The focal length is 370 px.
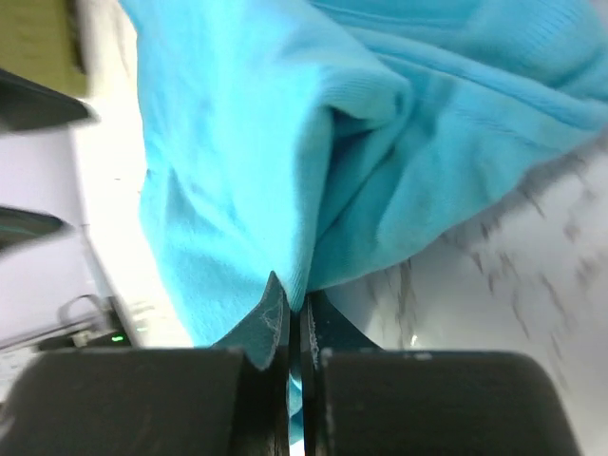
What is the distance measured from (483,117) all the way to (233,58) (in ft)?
0.32

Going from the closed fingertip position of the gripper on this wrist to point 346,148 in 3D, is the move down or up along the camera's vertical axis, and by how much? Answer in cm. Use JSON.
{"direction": "up", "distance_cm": 4.5}

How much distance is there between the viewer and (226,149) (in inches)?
6.26

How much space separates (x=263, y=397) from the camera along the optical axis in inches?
1.92

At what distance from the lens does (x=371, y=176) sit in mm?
114

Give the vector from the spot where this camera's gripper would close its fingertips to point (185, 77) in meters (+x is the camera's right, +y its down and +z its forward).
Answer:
(-0.055, -0.095, 0.032)

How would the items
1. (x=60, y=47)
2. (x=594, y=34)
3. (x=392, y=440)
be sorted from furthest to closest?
(x=60, y=47) > (x=594, y=34) > (x=392, y=440)

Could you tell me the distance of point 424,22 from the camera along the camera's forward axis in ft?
0.33

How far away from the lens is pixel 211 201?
0.591 feet

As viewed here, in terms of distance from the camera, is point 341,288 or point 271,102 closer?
point 271,102

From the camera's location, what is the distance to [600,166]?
0.08 meters

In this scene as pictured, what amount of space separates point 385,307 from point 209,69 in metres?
0.12

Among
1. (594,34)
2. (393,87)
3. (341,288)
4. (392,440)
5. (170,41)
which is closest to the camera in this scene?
(392,440)

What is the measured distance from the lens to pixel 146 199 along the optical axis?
9.44 inches

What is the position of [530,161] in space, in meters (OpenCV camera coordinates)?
(0.054, -0.016, 0.086)

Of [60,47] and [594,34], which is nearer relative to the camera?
[594,34]

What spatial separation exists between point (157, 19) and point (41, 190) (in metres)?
0.69

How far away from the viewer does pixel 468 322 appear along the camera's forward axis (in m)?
0.12

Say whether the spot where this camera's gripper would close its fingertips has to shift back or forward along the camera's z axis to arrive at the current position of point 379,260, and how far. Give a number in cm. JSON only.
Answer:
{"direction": "back", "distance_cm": 3.3}

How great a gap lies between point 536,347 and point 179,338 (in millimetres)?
366

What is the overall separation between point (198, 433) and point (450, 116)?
9.2 cm

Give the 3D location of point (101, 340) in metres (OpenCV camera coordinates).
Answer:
(-0.356, 0.198, 0.652)

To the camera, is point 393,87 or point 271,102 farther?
point 271,102

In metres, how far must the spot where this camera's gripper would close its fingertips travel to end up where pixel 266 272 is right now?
0.01

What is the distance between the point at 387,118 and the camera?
0.10 m

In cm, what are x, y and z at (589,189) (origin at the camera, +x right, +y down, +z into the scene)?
(6.5, -0.9, 8.3)

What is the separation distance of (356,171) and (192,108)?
108mm
